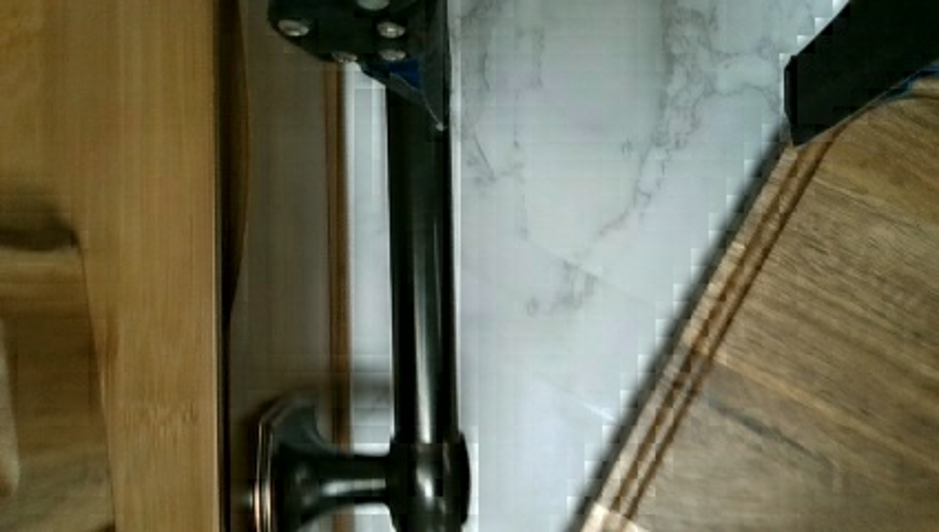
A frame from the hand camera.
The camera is 0.298 meters above the countertop.
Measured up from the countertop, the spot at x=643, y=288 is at 0.000 meters.
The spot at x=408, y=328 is 0.079 meters above the countertop.
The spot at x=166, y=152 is 0.127 meters above the countertop.
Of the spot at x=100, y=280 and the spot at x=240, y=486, the spot at x=240, y=486 is lower.
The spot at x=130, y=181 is 0.127 meters above the countertop.
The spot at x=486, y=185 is 0.000 meters above the countertop.
